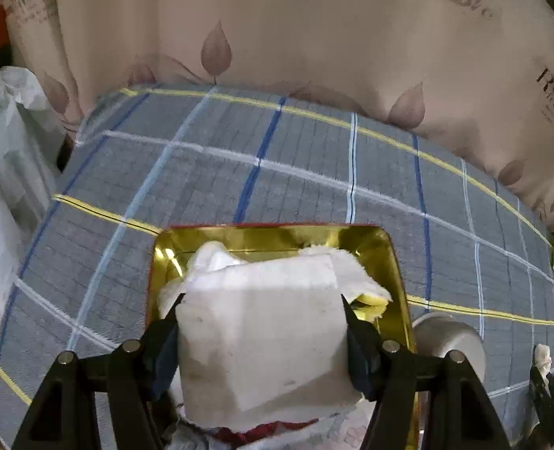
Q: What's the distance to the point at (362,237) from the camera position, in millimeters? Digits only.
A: 185
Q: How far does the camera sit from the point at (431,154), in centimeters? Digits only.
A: 31
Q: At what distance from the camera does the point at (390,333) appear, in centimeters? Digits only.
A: 16
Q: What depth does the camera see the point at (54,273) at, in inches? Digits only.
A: 6
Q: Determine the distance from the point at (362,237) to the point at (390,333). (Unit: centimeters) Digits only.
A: 8
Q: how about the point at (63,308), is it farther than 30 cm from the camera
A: no
